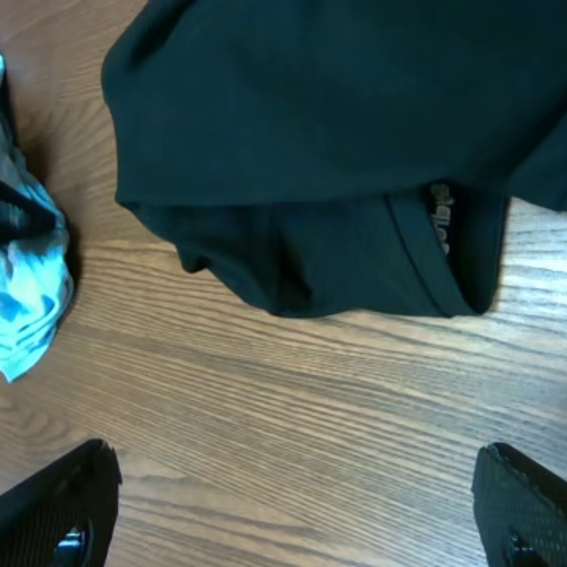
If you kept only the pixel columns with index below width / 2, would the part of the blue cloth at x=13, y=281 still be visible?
yes
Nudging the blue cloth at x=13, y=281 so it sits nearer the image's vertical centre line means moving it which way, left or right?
right
